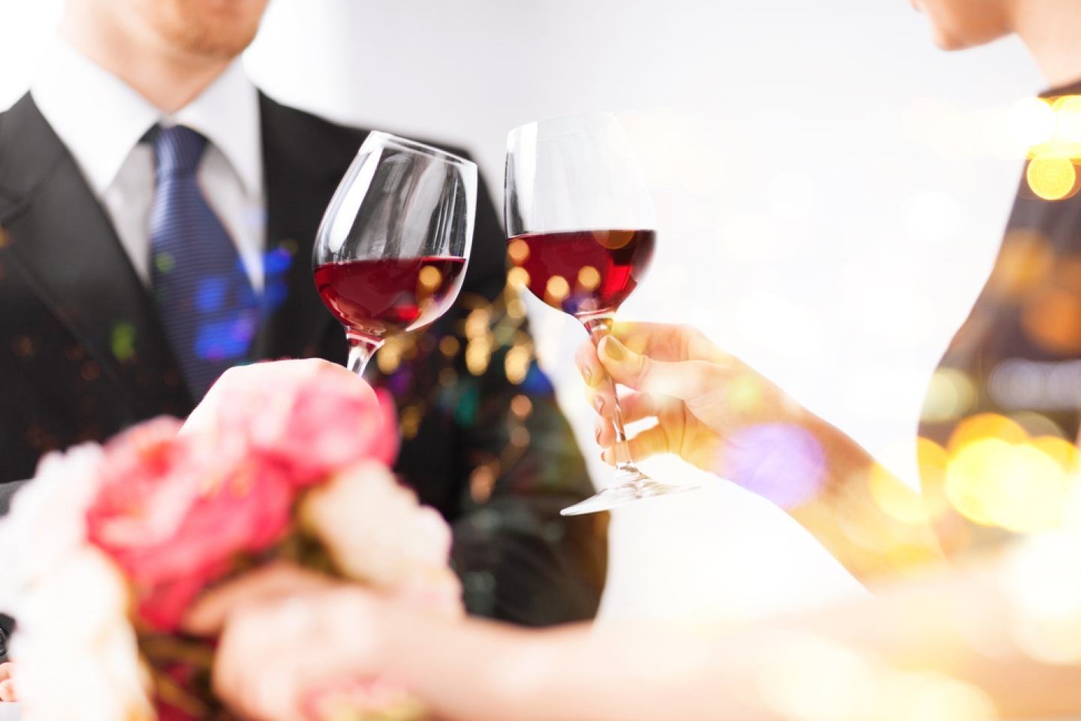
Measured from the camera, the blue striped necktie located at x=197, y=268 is 31.0 in away.
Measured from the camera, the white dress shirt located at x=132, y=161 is 31.5 in away.
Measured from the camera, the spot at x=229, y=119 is 33.7 in away.
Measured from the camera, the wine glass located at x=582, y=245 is 23.0 in away.
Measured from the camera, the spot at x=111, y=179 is 31.2 in away.
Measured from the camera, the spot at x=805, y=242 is 44.3 in away.
